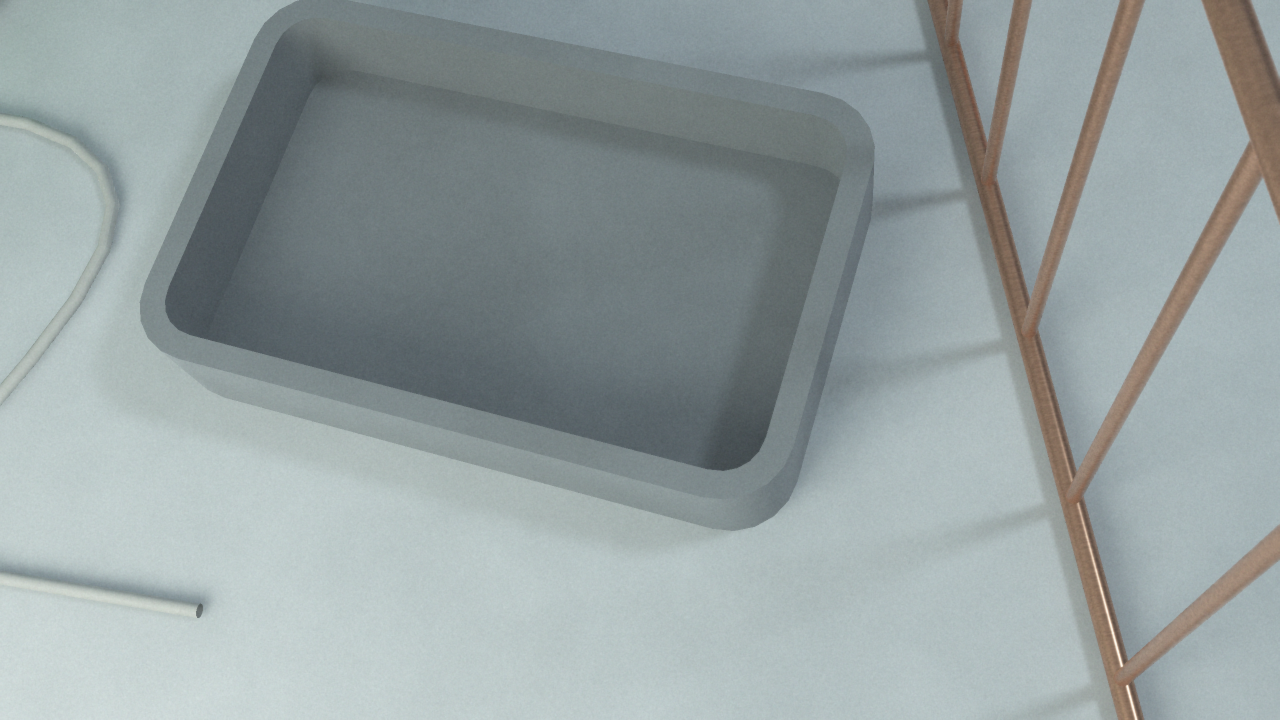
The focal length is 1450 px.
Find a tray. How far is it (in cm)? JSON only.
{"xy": [522, 256], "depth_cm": 41.1}
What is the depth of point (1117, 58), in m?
0.256
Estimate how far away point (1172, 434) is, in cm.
37.2
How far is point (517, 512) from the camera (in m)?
0.387
